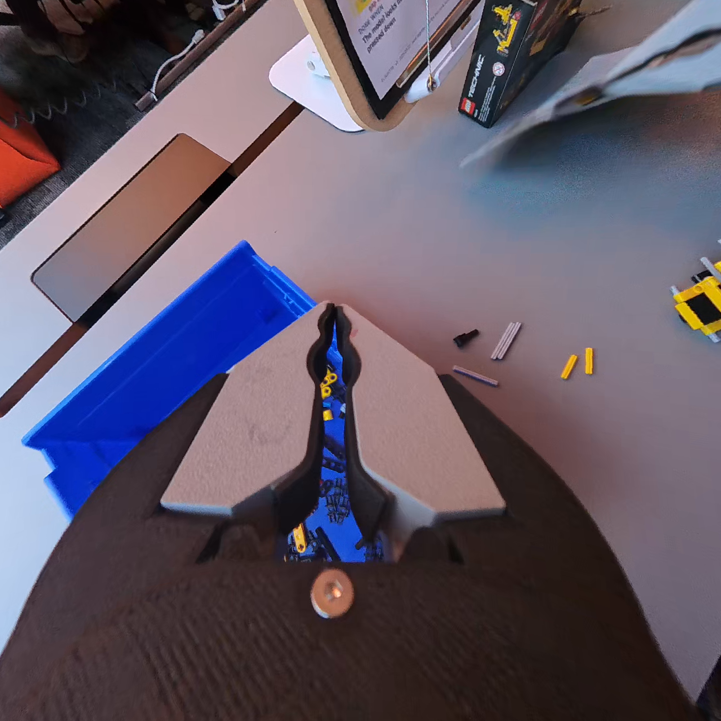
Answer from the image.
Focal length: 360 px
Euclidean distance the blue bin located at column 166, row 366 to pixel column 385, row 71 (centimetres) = 31.9
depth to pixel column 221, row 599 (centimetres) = 5.0
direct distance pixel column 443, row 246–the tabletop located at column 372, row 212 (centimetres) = 8.6
